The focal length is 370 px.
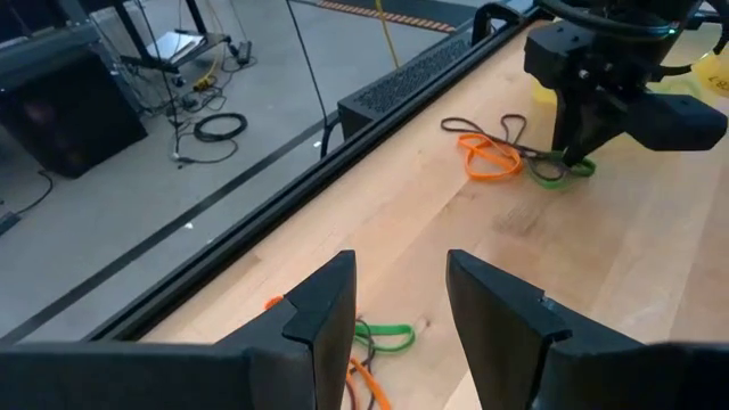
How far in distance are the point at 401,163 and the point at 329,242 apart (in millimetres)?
126

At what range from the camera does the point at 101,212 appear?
5.633 feet

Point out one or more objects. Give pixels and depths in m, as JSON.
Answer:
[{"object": "black frame rail", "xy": [352, 169], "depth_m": 0.402}]

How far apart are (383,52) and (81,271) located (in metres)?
2.128

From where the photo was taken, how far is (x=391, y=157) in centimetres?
41.0

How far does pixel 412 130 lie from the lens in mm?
442

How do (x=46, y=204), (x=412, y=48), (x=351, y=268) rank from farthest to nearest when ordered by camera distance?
(x=412, y=48), (x=46, y=204), (x=351, y=268)

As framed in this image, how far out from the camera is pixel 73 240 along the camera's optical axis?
1.605 m

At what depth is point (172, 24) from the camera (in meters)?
2.982

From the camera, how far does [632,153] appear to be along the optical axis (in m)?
0.376

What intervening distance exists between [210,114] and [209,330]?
222.0 cm

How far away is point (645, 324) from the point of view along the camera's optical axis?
0.254 m

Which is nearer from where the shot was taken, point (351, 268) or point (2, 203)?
point (351, 268)

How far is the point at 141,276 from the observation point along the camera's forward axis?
1422 mm

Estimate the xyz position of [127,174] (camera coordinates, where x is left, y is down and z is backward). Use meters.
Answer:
(1.246, -0.176, -1.897)

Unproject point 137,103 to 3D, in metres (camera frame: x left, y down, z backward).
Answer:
(1.356, -0.622, -2.153)

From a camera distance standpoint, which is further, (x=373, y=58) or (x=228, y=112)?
(x=373, y=58)

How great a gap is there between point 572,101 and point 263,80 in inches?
95.78
